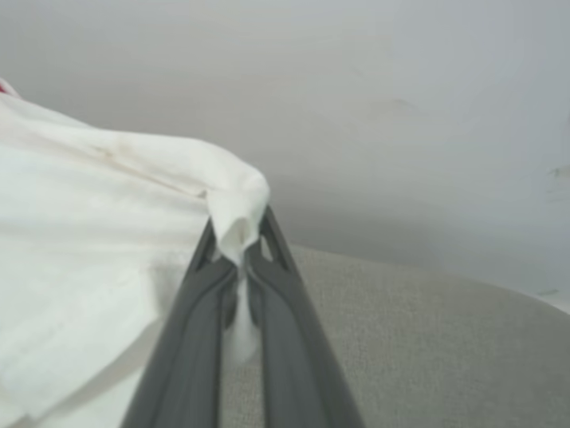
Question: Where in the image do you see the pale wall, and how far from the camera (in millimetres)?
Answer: (448, 25), 341 mm

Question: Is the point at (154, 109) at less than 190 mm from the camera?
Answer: nope

